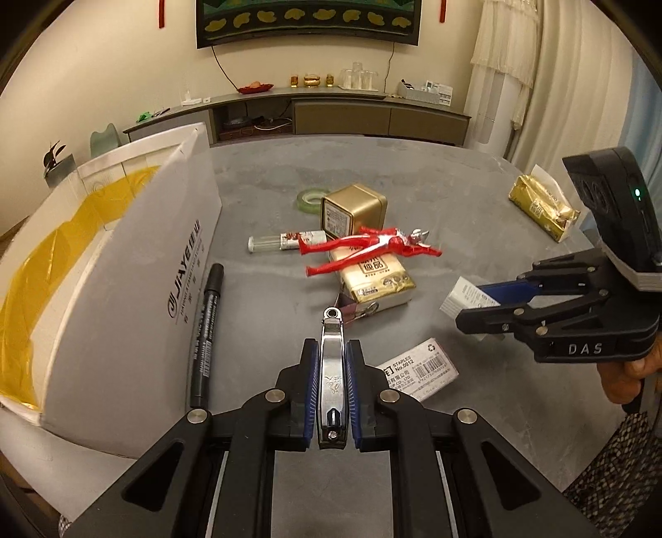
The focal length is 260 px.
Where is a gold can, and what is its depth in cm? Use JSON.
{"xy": [355, 206], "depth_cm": 23.0}
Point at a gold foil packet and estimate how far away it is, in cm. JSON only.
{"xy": [536, 193], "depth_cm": 31.5}
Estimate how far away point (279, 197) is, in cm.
31.9
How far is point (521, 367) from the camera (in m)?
0.164
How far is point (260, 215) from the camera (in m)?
0.291
